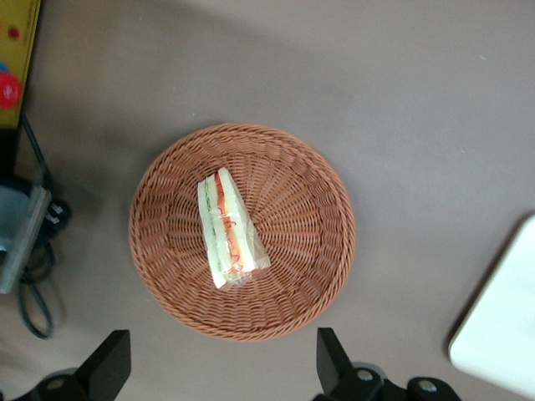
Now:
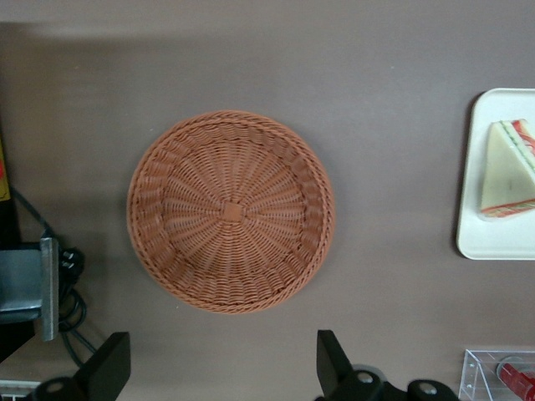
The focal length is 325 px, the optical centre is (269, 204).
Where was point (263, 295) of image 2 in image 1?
[241, 326]
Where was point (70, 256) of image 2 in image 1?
[58, 210]
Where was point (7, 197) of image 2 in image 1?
[15, 125]
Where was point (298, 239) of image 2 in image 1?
[298, 283]
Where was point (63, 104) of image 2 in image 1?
[112, 50]
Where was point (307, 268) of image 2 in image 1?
[297, 318]
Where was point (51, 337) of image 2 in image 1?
[7, 290]
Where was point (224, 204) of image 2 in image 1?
hidden
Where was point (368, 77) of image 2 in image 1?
[434, 151]
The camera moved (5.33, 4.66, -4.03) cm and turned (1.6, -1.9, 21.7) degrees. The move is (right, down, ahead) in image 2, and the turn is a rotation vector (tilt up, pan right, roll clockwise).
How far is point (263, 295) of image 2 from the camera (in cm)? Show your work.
In image 1: (241, 326)
Lens distortion: small
Without the rotation = (241, 326) rotated by (-1.6, 1.9, -21.7) degrees = (301, 336)
Disparity in y = 336 - 295 = 41 px
Pixels from centre = 336 - 204 = 132 px
Depth = (focal length * move down - pixels from centre * move ahead) / disparity = (325 * 4.66 - 132 * (-4.03)) / 41 = (1514.5 - (-531.96)) / 41 = 2046.46 / 41 = 49.9 cm
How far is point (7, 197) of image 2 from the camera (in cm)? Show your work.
In image 1: (15, 125)
Lens distortion: small
Without the rotation = (15, 125) rotated by (-1.6, 1.9, -21.7) degrees = (23, 231)
Disparity in y = 231 - 197 = 34 px
Pixels from centre = 231 - 204 = 27 px
Depth = (focal length * move down - pixels from centre * move ahead) / disparity = (325 * 4.66 - 27 * (-4.03)) / 34 = (1514.5 - (-108.81)) / 34 = 1623.31 / 34 = 47.7 cm
